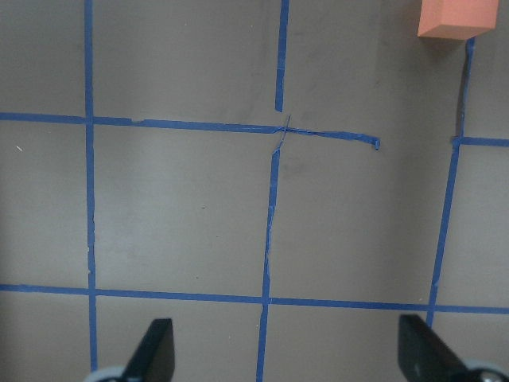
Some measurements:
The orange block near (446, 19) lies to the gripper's right.
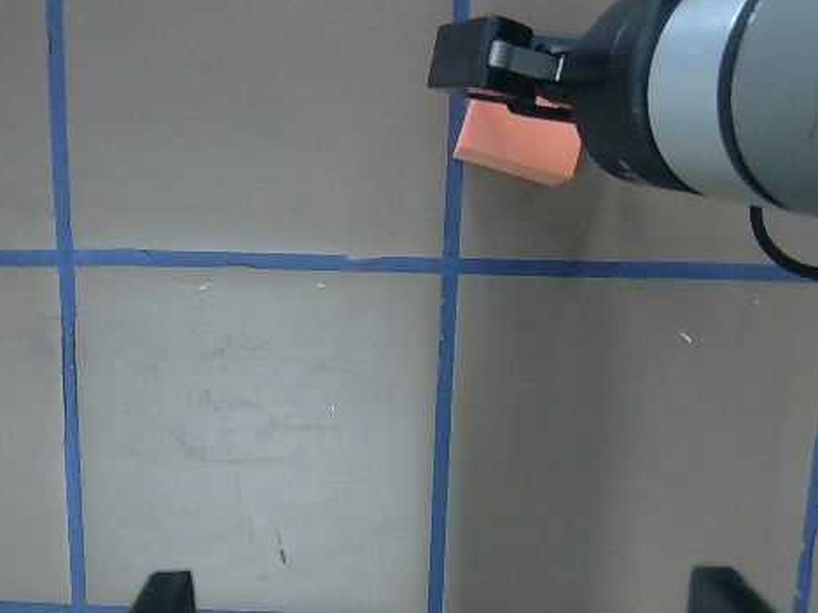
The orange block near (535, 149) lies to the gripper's right.
